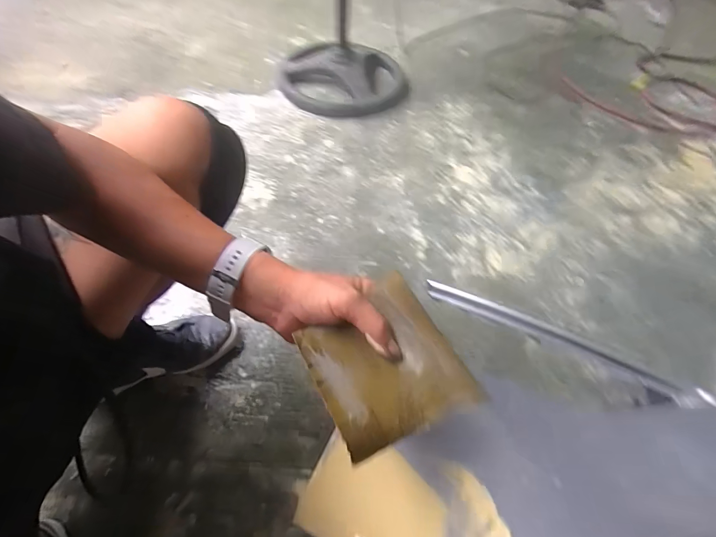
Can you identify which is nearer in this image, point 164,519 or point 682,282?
point 164,519

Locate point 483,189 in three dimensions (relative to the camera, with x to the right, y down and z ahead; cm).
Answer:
(33.8, -21.3, 100.0)

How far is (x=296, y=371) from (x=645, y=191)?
1.063 meters

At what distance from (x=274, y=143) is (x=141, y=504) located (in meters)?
0.885

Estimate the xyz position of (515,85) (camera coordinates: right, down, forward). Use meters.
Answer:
(0.573, -0.667, 1.353)

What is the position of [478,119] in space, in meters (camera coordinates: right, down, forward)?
(0.397, -0.493, 1.228)

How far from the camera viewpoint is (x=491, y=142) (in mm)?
1129

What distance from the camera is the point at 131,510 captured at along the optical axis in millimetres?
555

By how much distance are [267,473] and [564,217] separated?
35.04 inches

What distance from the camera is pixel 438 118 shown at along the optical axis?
1.195m

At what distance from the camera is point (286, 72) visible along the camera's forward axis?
1.233 metres

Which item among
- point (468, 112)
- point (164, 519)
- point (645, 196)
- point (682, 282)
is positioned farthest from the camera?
point (468, 112)

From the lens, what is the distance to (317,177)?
3.292ft

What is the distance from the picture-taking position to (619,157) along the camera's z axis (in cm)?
110.6

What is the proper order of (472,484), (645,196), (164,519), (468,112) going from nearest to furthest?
(472,484)
(164,519)
(645,196)
(468,112)

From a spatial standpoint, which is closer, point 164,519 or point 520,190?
point 164,519

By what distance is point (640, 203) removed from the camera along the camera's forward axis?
3.338 ft

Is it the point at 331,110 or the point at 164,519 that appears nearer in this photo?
the point at 164,519

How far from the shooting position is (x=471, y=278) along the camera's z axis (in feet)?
2.737

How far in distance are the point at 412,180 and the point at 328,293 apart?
76.6 cm

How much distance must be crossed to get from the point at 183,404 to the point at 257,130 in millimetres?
788

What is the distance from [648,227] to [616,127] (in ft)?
1.443

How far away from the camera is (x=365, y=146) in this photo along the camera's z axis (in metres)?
1.082
